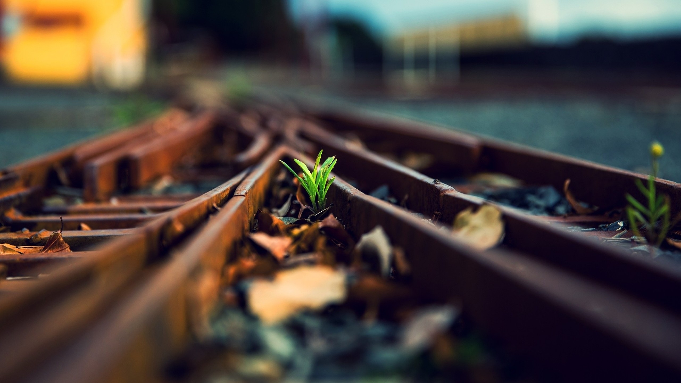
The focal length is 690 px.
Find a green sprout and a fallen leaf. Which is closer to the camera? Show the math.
Green sprout: pixel (652, 207), depth ≈ 62.9 cm
Fallen leaf: pixel (295, 292), depth ≈ 49.7 cm
Compare the depths: 49.7 < 62.9
Closer to the camera: fallen leaf
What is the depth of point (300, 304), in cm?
48.8
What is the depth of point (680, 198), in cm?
64.6
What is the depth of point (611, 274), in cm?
48.2
